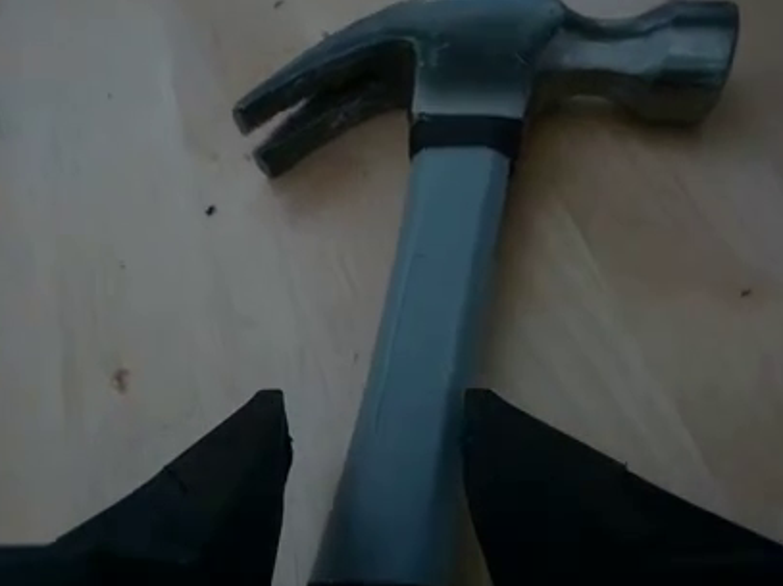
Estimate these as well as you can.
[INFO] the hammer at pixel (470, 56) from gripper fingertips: 3 in.
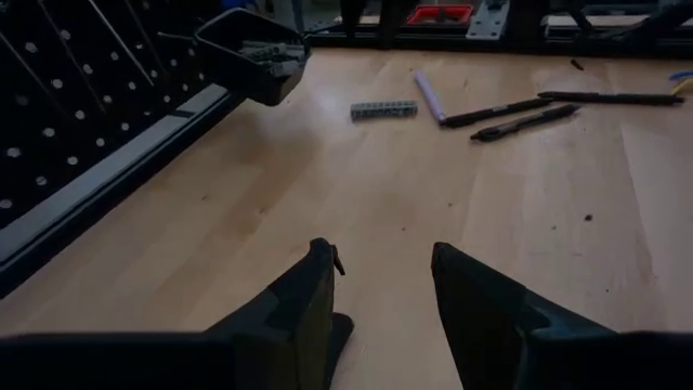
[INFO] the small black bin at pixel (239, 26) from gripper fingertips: 17 in.
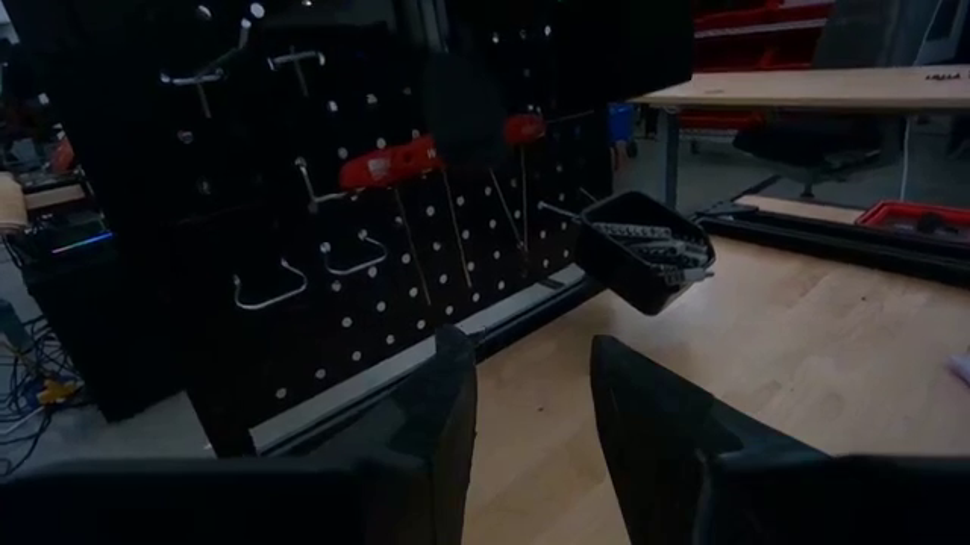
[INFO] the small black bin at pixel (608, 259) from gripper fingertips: 14 in.
